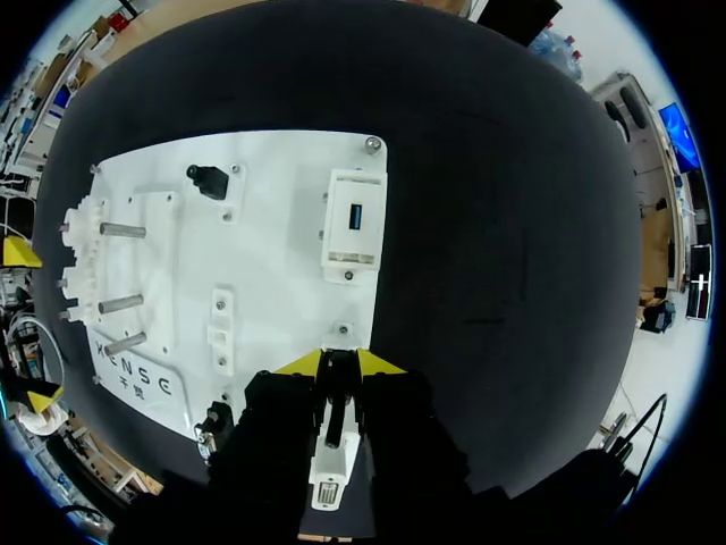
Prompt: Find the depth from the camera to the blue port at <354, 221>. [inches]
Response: Roughly 4.5 inches.

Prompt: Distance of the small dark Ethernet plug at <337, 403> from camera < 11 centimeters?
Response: yes

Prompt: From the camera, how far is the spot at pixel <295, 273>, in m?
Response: Close to 0.135 meters.

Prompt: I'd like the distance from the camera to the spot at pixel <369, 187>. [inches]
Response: 4.5 inches.

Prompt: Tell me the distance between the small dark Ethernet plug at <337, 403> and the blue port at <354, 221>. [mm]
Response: My estimate is 81 millimeters.

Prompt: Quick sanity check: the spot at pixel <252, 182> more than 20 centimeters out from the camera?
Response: no

